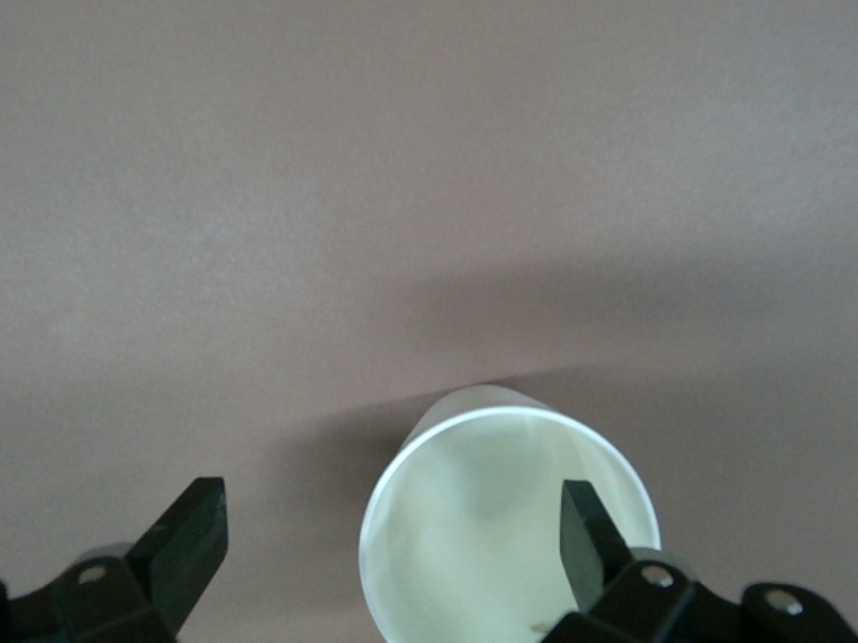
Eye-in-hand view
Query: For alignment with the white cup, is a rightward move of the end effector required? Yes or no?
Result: Yes
